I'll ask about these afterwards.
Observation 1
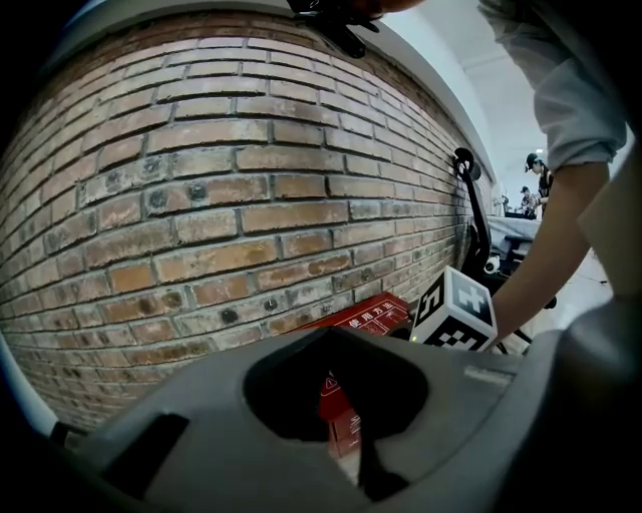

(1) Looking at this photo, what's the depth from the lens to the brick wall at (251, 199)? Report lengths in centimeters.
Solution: About 25.1 centimetres.
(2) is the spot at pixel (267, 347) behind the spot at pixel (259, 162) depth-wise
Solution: No.
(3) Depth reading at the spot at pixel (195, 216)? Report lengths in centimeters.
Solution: About 21.0 centimetres.
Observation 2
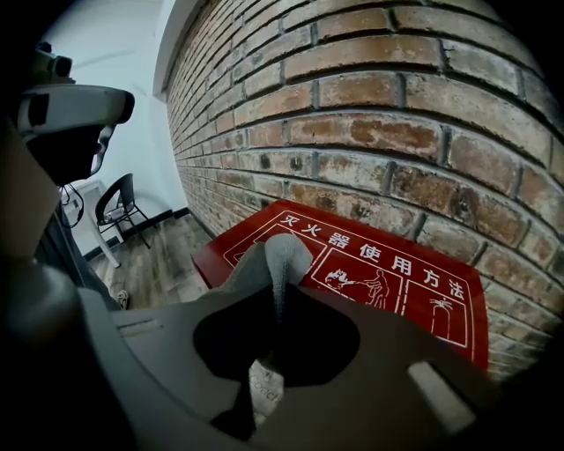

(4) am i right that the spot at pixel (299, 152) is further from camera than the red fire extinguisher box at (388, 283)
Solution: Yes.
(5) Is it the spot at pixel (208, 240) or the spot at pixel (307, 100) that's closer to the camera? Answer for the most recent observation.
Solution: The spot at pixel (307, 100).
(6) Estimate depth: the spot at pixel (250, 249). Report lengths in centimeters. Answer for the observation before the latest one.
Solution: About 26.6 centimetres.
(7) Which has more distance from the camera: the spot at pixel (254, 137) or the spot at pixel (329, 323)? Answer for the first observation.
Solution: The spot at pixel (329, 323).
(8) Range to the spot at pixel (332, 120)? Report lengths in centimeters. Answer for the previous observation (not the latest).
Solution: About 29.4 centimetres.
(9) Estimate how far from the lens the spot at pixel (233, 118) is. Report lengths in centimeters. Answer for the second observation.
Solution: About 29.6 centimetres.
